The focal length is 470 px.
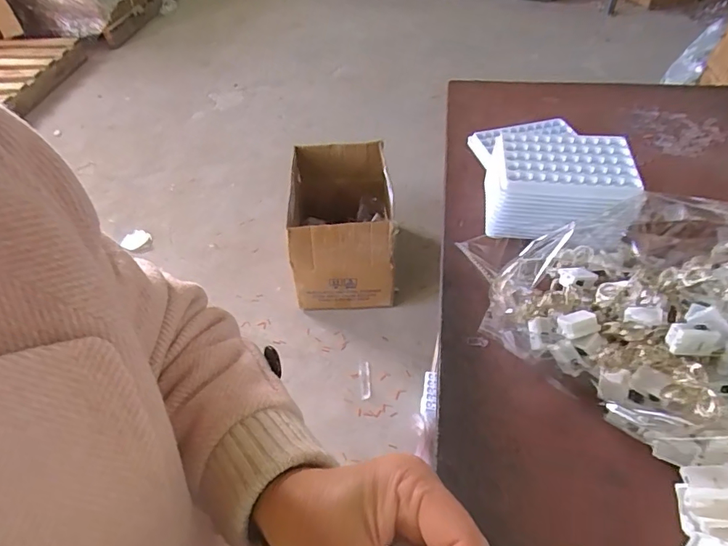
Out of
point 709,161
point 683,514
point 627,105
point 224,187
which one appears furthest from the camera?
point 224,187

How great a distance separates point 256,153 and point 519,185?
1535mm

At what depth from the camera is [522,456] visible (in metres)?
0.355

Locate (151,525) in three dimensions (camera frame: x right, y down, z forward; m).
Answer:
(-0.102, 0.121, 0.218)

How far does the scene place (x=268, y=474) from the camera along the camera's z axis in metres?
0.242

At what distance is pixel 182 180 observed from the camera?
175.9cm

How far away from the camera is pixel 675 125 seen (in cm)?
63.3

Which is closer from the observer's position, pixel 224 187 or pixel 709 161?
pixel 709 161

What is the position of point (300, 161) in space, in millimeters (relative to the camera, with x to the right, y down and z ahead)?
(-199, -346, 1429)

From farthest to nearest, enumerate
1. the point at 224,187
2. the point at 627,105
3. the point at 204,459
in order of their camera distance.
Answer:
the point at 224,187, the point at 627,105, the point at 204,459

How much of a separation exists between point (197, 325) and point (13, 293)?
0.512 feet

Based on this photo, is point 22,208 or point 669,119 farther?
point 669,119

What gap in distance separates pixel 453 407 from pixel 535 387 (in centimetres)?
6.8

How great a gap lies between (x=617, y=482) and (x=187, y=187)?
5.621ft

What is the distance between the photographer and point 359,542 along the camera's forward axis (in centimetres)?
19.8

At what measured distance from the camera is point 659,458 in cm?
34.1

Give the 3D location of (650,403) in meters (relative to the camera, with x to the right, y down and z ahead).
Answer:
(0.202, 0.093, 0.343)

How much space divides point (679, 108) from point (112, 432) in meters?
0.769

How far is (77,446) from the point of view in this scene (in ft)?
0.647

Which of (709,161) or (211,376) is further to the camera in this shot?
(709,161)

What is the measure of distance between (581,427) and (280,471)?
9.43 inches

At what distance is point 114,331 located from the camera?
0.726 feet

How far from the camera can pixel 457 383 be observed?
15.32 inches
